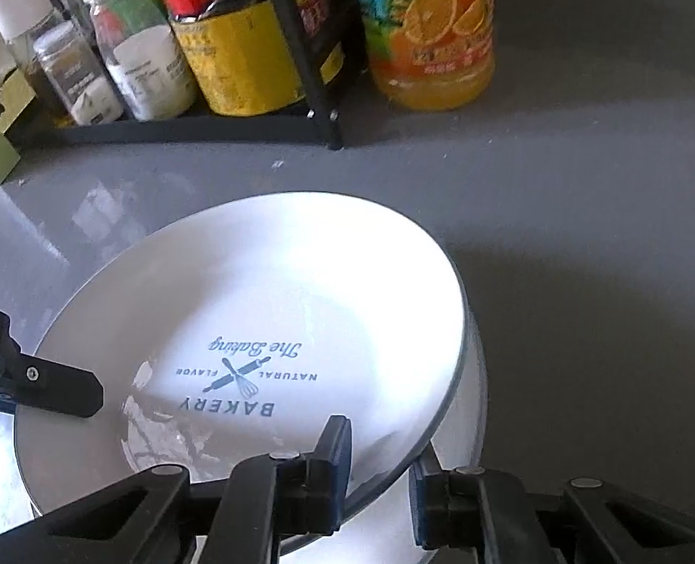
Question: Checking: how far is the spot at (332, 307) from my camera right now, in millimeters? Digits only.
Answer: 192

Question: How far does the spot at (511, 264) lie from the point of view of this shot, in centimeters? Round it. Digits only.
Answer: 26

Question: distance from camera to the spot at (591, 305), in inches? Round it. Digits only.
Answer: 9

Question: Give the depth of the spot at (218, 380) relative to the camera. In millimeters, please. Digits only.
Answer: 189

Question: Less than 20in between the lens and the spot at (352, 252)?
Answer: yes

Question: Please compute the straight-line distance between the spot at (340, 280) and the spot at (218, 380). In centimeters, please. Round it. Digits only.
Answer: 6

